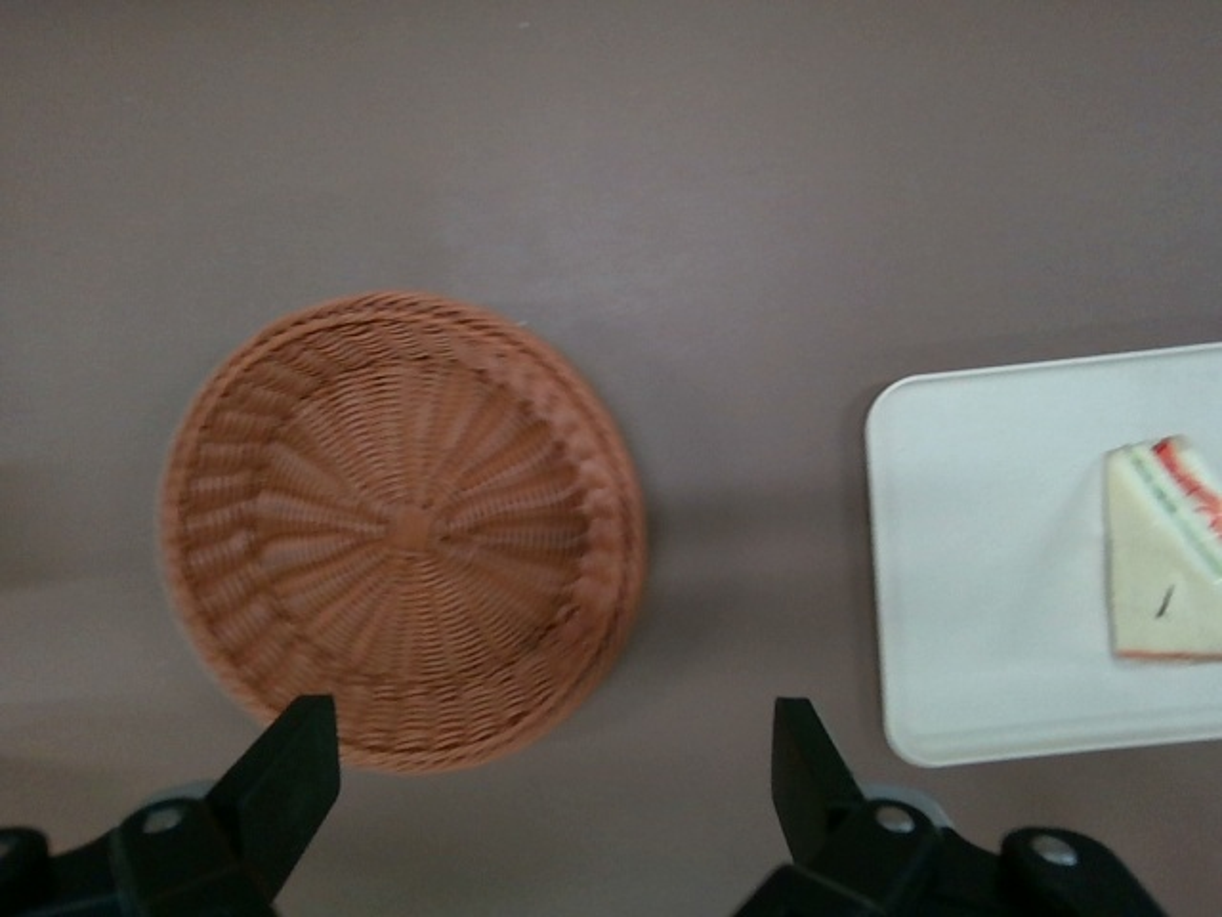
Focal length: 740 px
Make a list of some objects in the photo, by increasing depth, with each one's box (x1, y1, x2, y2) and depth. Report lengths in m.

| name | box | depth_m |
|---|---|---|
| white sandwich wedge | [1106, 436, 1222, 659] | 0.455 |
| round wicker basket | [162, 292, 645, 772] | 0.484 |
| white rectangular tray | [867, 344, 1222, 766] | 0.485 |

